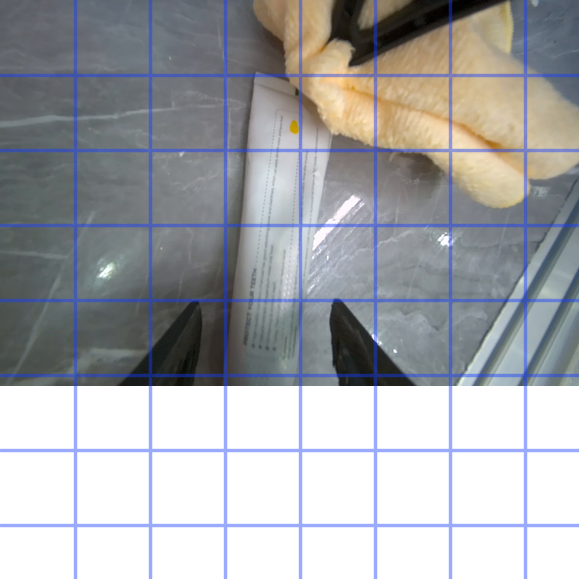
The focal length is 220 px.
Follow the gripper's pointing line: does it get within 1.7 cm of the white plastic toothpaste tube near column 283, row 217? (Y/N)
N
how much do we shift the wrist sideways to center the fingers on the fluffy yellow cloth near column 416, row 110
Right: 5.9 cm
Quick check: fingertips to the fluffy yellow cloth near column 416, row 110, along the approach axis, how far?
2.9 cm
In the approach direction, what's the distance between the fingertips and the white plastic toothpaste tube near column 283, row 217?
2.3 cm
